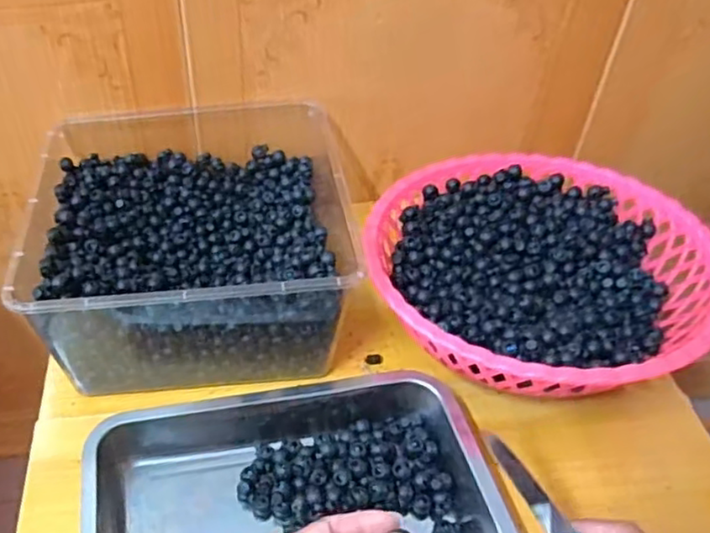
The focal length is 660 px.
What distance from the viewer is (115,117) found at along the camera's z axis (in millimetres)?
705

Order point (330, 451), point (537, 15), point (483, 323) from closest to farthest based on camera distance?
point (330, 451) → point (483, 323) → point (537, 15)

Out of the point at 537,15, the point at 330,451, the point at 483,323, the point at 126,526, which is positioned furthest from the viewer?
the point at 537,15

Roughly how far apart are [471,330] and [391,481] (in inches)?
6.13

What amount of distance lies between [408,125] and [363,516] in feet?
1.693

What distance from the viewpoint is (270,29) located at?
0.690m

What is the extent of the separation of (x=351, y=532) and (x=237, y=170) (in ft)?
1.524

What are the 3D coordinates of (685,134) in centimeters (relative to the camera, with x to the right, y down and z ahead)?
(38.2, -14.8, 88.9)

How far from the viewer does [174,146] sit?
74.5cm

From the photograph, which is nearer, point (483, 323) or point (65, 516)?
point (65, 516)

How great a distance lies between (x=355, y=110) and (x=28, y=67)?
354 millimetres

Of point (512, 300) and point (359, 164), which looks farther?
point (359, 164)

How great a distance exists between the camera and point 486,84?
790mm

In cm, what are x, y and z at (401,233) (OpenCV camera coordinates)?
(4.3, -3.1, 69.2)

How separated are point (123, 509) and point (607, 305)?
467 millimetres

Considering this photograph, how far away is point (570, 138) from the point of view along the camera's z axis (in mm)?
829

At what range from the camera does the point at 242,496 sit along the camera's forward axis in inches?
20.52

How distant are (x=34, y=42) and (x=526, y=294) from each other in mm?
537

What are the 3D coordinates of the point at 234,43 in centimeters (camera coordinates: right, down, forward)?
(-12.7, -22.4, 69.0)

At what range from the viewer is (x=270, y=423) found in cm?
58.0

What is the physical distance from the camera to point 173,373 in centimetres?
59.0

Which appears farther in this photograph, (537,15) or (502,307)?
(537,15)

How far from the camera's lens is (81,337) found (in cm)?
54.3
